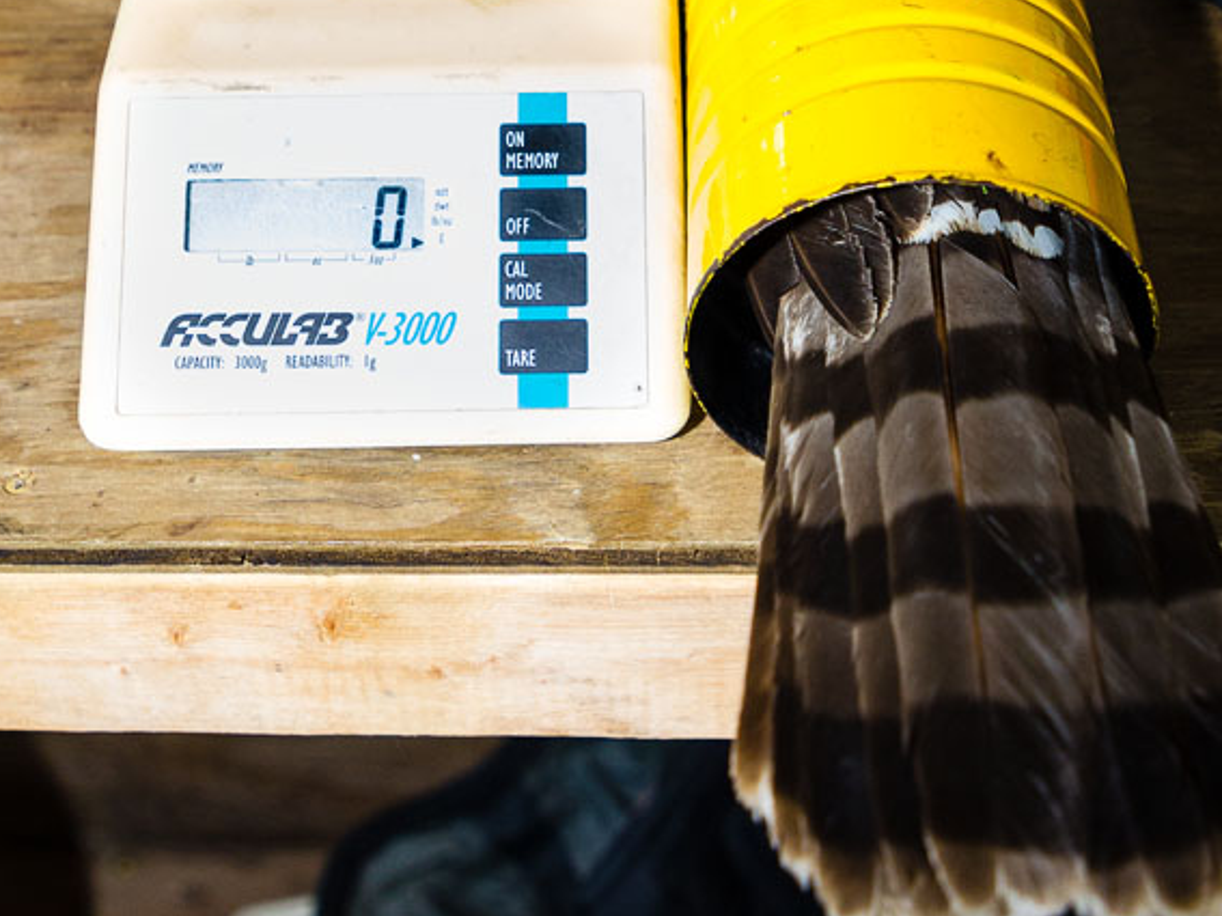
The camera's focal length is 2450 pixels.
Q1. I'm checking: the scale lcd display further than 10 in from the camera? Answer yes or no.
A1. Yes

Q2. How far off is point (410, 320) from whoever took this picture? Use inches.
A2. Somewhere near 30.0 in.

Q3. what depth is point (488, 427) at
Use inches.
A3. I'd estimate 29.8 in.

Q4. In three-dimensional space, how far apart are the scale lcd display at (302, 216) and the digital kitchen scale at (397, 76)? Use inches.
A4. The distance is about 2.1 in.

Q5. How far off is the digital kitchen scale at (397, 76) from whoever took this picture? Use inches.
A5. 30.7 in.

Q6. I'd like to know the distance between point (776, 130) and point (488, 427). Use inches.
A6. I get 5.4 in.

